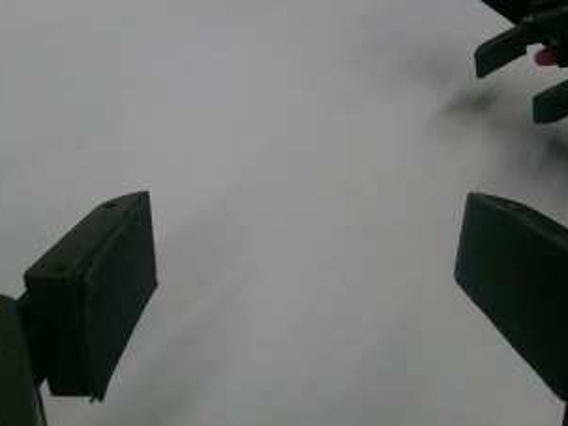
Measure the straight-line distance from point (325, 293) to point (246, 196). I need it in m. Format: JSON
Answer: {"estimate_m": 0.064}
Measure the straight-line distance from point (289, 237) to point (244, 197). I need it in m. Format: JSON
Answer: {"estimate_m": 0.031}
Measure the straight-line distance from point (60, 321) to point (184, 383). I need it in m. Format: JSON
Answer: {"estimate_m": 0.099}
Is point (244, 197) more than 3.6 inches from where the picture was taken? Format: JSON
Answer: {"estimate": true}
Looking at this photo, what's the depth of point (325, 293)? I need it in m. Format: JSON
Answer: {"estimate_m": 0.199}
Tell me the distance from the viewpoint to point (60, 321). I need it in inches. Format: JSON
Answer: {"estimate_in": 2.6}
